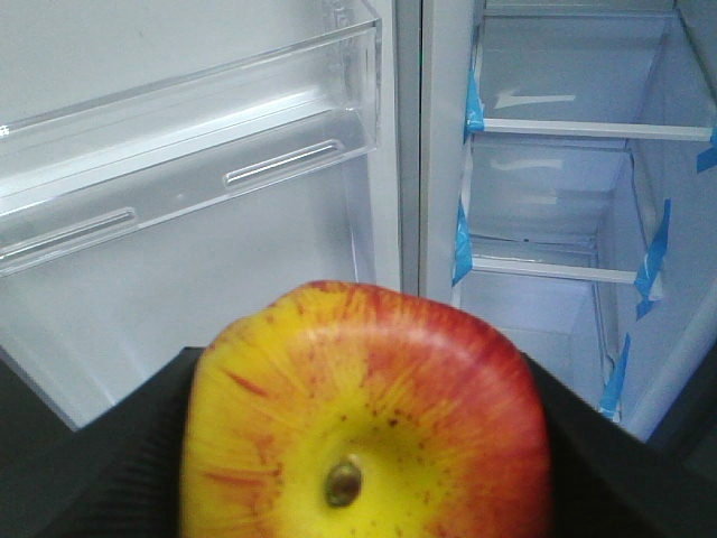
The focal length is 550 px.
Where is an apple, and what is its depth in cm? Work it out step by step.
Location: (360, 409)
Edges: (188, 409), (541, 409)
Span in pixels = 541 - 188 = 353 px
True span ≈ 5.8 cm
Depth = focal length * true span / span in pixels = 550 * 5.8 / 353 = 9.0 cm
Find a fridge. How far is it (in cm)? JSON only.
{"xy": [491, 157], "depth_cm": 110.9}
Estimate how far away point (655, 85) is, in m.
0.910
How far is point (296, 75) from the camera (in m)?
0.390
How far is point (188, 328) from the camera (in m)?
0.518
